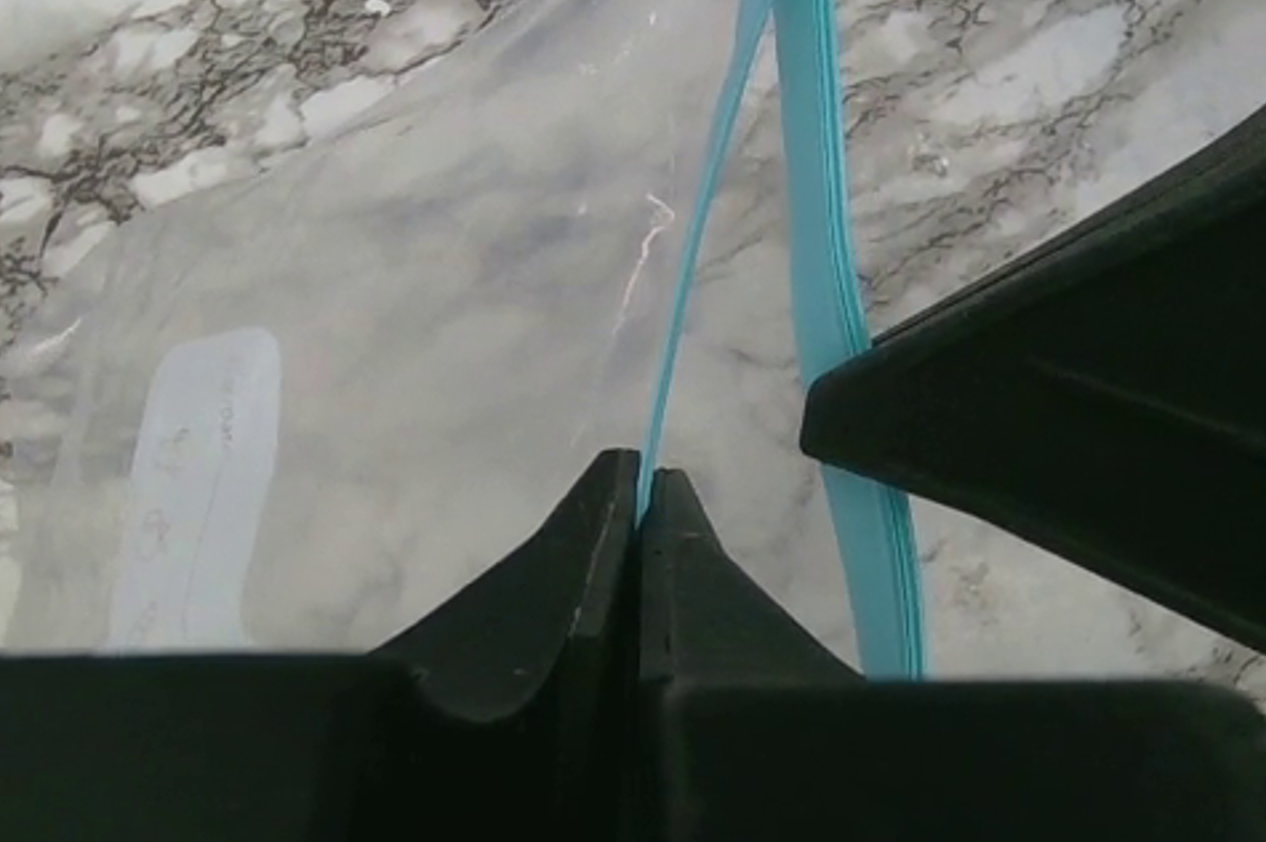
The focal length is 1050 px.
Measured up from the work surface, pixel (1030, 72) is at 0.0 centimeters.
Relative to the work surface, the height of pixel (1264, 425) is 22.3 centimeters.
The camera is 34.3 centimeters above the work surface.
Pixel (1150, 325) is 21.8 centimeters above the work surface.
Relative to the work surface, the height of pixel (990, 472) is 20.0 centimeters.
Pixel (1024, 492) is 20.2 centimeters above the work surface.
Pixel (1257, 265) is 22.7 centimeters above the work surface.
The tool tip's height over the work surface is 19.3 centimeters.
